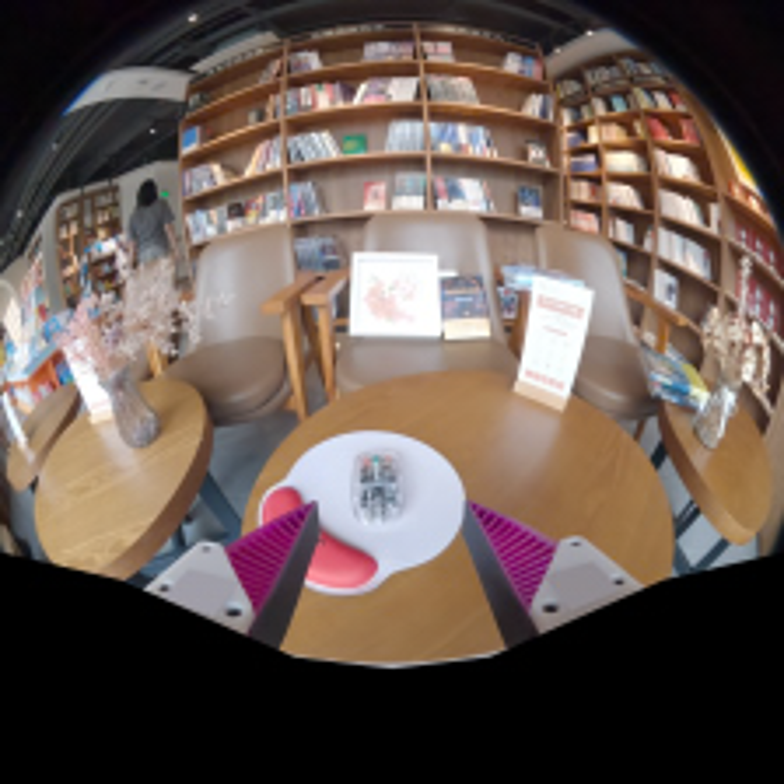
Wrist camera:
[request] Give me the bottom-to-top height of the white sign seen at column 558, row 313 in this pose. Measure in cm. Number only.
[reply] 20.8
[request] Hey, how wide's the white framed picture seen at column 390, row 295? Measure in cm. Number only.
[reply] 28.2
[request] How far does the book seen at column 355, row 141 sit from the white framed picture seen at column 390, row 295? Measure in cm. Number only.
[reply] 146.1
